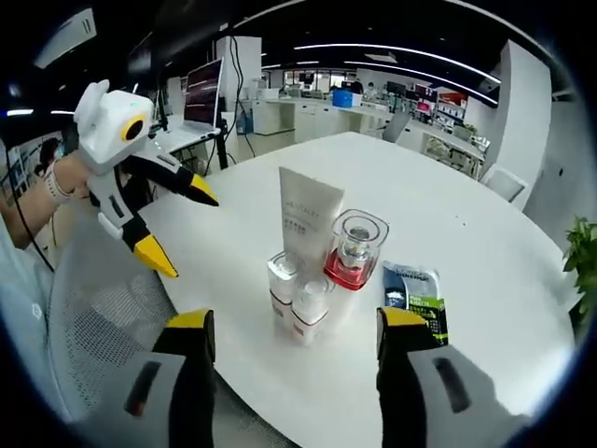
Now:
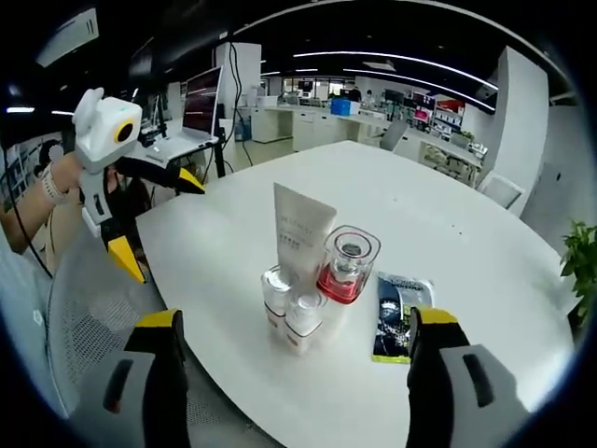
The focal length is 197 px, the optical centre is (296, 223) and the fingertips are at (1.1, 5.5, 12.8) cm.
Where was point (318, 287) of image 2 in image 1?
[325, 273]
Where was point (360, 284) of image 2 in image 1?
[368, 269]
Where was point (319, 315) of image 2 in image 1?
[326, 302]
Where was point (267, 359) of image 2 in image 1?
[272, 350]
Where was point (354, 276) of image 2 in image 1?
[361, 261]
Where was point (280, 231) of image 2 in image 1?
[285, 215]
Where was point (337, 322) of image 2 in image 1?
[345, 309]
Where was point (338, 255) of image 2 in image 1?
[346, 238]
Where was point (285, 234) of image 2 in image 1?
[291, 219]
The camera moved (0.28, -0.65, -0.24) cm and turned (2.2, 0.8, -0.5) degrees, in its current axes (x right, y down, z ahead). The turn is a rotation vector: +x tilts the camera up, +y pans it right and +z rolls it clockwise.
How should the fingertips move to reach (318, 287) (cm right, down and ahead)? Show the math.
In image 1: (325, 273)
Lens distortion: small
Without the rotation = (325, 273) rotated by (-2.2, -0.8, 0.5) degrees = (322, 281)
Disparity in y = 281 - 287 = -6 px, too small to triangulate
Depth: about 15.6 cm
Right of the camera: about 1.8 cm
Down from the camera: about 5.3 cm
Offset = (right, down, depth) - fingertips = (1.8, 5.3, 15.6) - (1.1, 5.5, 12.8) = (0.7, -0.2, 2.8) cm
Between the fingers? no
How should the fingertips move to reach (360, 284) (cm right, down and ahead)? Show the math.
In image 1: (368, 269)
Lens distortion: small
Without the rotation = (368, 269) rotated by (-2.2, -0.8, 0.5) degrees = (365, 277)
Disparity in y = 277 - 284 = -7 px, too small to triangulate
Depth: about 14.8 cm
Right of the camera: about 5.1 cm
Down from the camera: about 4.9 cm
Offset = (right, down, depth) - fingertips = (5.1, 4.9, 14.8) - (1.1, 5.5, 12.8) = (4.0, -0.6, 2.0) cm
Between the fingers? no
